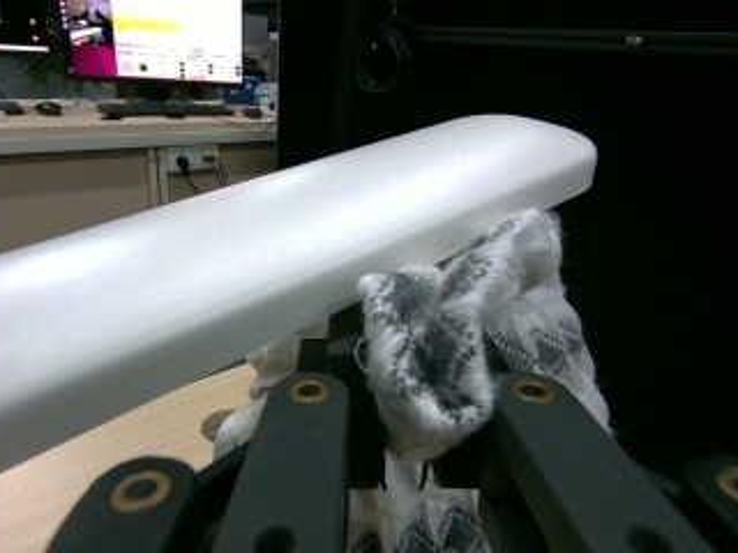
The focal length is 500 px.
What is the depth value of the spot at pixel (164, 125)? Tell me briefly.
I'd estimate 1.51 metres.
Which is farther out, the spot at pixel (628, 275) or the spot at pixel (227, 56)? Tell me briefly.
It's the spot at pixel (227, 56).
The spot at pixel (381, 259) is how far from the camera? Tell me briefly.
Somewhere near 0.09 metres.
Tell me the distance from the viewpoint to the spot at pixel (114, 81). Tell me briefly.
1.71 metres.
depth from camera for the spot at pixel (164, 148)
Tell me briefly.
1.53 metres or so.
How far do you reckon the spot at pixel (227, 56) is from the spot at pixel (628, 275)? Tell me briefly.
Around 1.57 metres.
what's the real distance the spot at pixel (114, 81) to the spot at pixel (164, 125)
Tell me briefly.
I'd say 0.40 metres.
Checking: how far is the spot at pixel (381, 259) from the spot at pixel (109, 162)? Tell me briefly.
Estimated: 1.60 metres.
